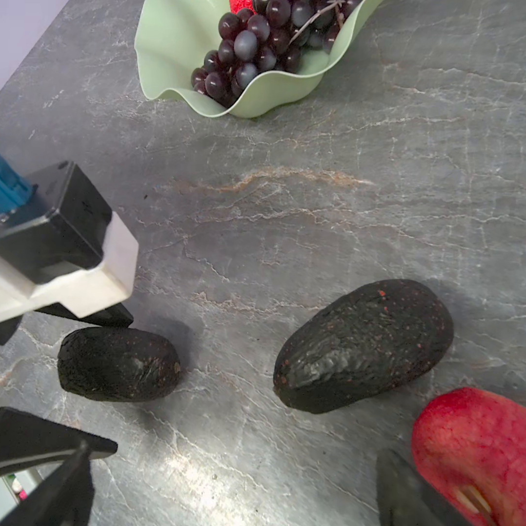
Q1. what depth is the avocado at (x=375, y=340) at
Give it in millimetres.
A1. 153 millimetres

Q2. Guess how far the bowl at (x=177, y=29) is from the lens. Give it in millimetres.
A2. 319 millimetres

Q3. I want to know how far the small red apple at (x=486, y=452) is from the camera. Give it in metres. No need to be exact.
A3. 0.12 metres

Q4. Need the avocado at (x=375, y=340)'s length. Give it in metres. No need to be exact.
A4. 0.09 metres

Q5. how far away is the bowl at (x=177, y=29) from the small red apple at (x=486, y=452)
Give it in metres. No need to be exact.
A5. 0.38 metres

